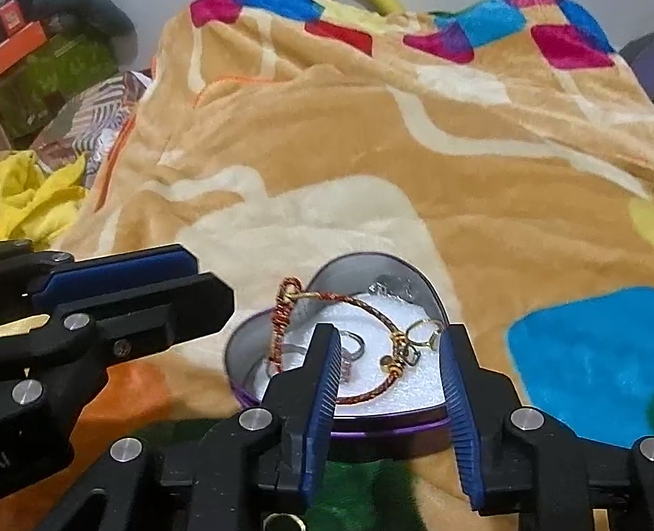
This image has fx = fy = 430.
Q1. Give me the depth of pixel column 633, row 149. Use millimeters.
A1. 367

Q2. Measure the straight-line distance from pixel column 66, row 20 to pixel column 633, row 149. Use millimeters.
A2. 1818

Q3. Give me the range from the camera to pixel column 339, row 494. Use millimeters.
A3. 157

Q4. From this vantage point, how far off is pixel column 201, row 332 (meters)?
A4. 0.120

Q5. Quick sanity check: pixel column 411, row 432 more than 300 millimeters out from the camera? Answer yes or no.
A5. no

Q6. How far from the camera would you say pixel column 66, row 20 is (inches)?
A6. 48.8

